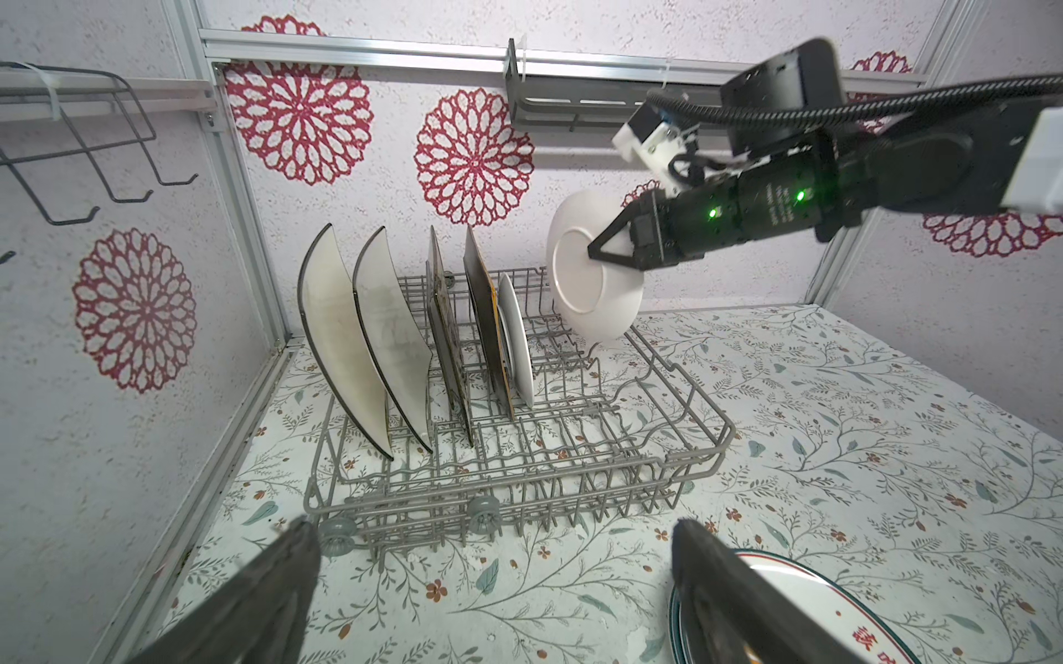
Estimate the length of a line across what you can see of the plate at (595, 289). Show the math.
Physical span ≈ 17.3 cm
Edges: (568, 197), (615, 337)
Span in pixels = √((615 - 568)² + (337 - 197)²) = 148 px
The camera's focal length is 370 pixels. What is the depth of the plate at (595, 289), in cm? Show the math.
Depth = focal length · physical span / span in pixels = 370 · 17.3 / 148 = 43.2 cm
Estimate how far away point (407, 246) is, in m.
0.699
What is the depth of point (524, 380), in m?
0.468
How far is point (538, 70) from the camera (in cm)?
56.6
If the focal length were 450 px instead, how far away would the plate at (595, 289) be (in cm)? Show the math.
Depth = focal length · physical span / span in pixels = 450 · 17.3 / 148 = 52.6 cm
